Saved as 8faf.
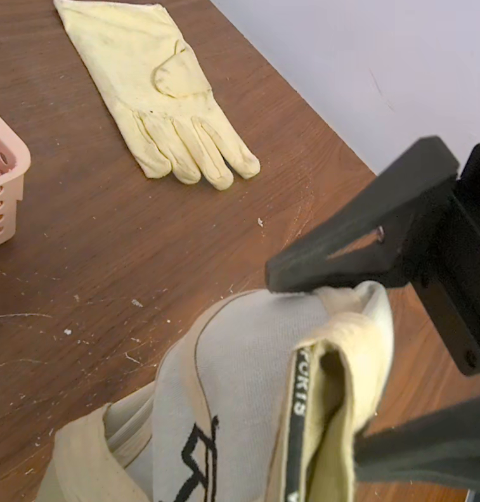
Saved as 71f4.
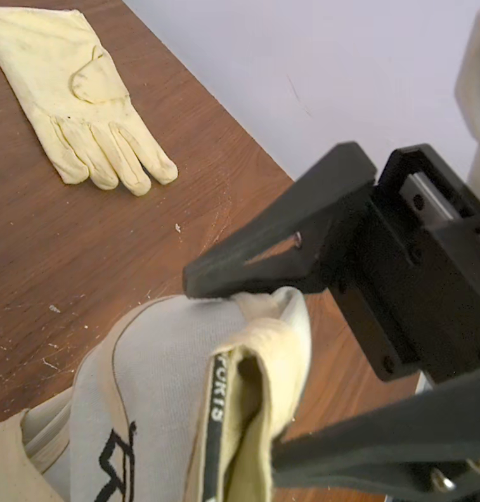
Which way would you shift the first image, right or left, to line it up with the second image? Left
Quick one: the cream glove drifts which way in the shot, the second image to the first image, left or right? Right
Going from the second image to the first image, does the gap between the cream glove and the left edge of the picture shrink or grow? Grow
